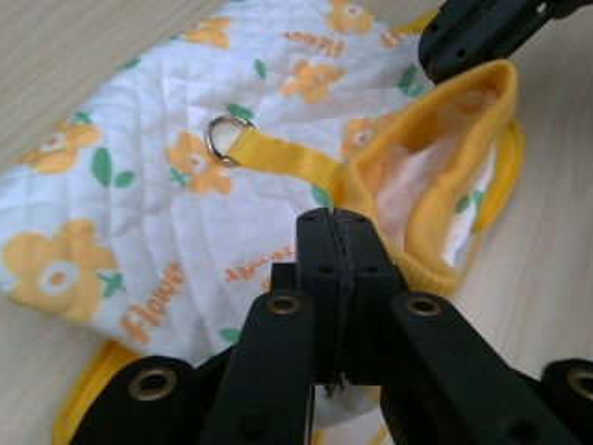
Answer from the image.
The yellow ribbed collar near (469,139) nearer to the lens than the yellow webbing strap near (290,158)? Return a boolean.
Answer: true
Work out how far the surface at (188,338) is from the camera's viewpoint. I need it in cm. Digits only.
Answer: 11.1
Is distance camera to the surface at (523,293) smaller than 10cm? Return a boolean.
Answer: false
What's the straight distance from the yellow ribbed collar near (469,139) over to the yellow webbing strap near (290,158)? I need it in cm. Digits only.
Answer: 6.9
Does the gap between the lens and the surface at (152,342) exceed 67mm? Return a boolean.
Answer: true
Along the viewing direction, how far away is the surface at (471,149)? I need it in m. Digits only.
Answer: 0.115
